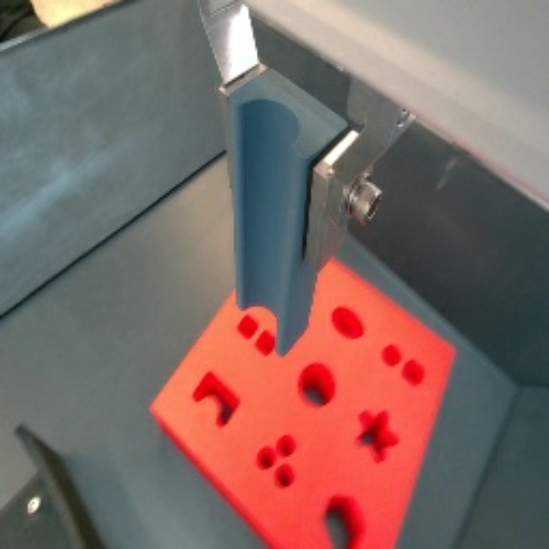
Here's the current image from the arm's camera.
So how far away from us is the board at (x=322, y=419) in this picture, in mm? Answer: 323 millimeters.
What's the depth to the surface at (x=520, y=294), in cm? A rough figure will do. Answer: 37 centimeters.
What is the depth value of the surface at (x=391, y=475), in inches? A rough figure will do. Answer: 12 inches.
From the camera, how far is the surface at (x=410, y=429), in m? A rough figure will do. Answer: 0.32 meters.
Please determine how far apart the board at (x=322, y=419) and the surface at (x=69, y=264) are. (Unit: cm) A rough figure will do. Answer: 36 centimeters.
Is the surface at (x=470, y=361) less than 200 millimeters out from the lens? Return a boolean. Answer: False
